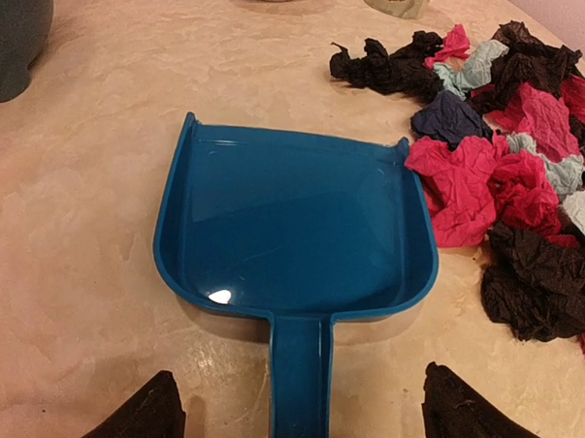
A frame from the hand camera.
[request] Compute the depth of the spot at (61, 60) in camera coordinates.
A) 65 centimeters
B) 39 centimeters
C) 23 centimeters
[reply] C) 23 centimeters
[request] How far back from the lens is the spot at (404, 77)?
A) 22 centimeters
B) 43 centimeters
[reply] A) 22 centimeters
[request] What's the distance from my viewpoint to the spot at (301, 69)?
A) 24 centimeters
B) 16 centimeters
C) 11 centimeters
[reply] A) 24 centimeters
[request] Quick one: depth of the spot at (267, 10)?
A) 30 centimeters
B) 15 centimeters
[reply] A) 30 centimeters
